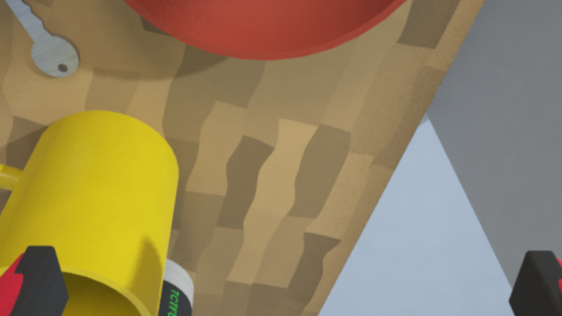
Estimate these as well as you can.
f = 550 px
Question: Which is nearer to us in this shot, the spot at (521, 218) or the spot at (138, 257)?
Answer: The spot at (138, 257) is closer.

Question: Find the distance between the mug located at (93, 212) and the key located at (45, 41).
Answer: About 0.076 m.

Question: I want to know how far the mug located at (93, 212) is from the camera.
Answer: It's roughly 0.197 m from the lens.

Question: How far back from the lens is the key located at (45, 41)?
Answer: Its depth is about 0.222 m.

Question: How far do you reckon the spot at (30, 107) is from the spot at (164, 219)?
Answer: Best guess: 0.080 m.

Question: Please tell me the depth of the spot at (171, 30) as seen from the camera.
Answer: 0.191 m, roughly.

